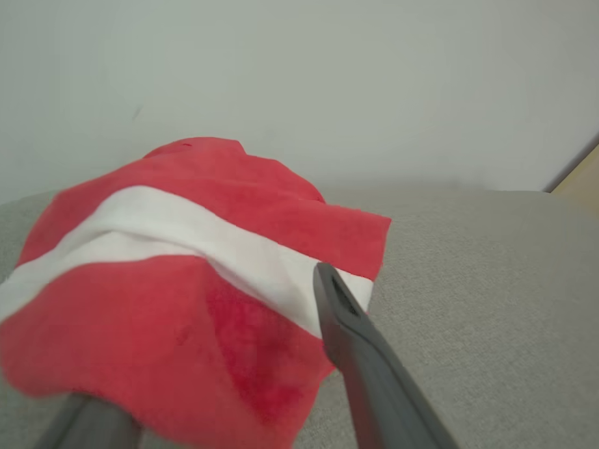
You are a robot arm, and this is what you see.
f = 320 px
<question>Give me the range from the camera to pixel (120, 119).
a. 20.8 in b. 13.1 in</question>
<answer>b. 13.1 in</answer>
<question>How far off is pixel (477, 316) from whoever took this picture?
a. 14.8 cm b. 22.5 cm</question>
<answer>b. 22.5 cm</answer>
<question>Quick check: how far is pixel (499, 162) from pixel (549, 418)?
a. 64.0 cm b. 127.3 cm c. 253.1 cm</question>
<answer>a. 64.0 cm</answer>
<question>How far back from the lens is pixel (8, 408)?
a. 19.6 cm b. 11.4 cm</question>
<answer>b. 11.4 cm</answer>
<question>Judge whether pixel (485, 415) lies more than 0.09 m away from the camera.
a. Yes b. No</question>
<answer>a. Yes</answer>
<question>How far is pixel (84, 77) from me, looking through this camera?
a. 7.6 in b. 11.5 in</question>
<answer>b. 11.5 in</answer>
